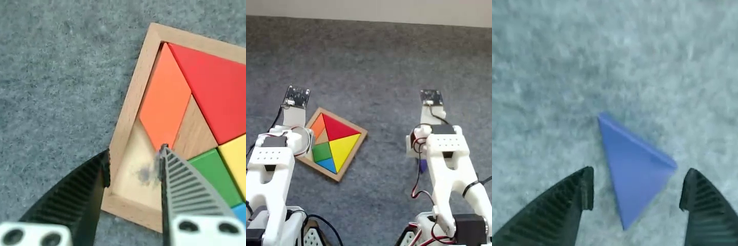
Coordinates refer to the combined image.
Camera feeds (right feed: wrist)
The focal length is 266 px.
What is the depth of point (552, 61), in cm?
12.9
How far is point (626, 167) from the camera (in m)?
0.131
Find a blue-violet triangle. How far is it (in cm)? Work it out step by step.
Pixel: (635, 167)
Endpoints: (610, 172), (671, 158)
Size in pixels = √((671 − 610)² + (172 − 158)²) = 63 px
Physical size ≈ 3.1 cm
Distance from the camera = focal length × physical size ÷ size in pixels = 266 × 3.1 ÷ 63 = 13.1 cm
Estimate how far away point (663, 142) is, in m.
0.137
